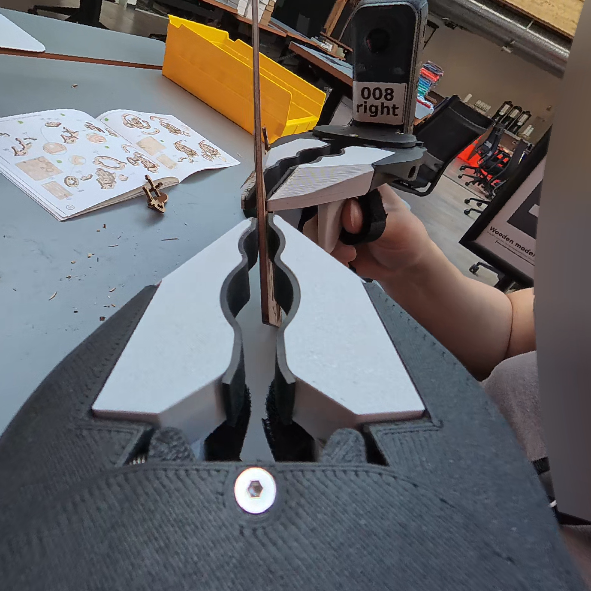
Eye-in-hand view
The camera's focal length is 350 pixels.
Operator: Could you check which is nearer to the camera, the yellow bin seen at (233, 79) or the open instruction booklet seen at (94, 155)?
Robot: The open instruction booklet.
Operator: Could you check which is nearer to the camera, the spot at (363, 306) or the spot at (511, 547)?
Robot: The spot at (511, 547).
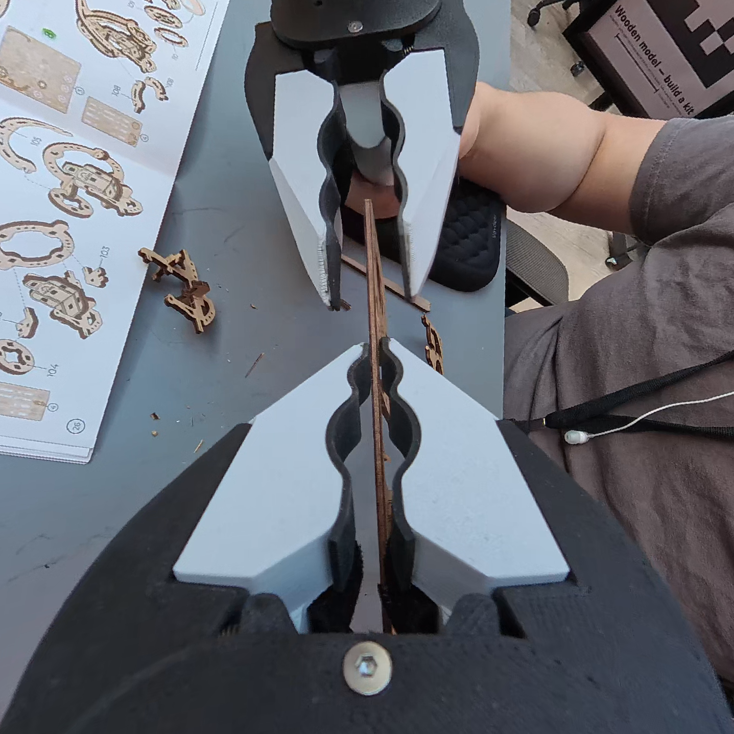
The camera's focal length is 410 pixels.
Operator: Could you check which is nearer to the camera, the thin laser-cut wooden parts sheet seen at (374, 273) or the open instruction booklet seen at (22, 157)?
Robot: The thin laser-cut wooden parts sheet.
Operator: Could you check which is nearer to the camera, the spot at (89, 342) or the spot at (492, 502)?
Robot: The spot at (492, 502).
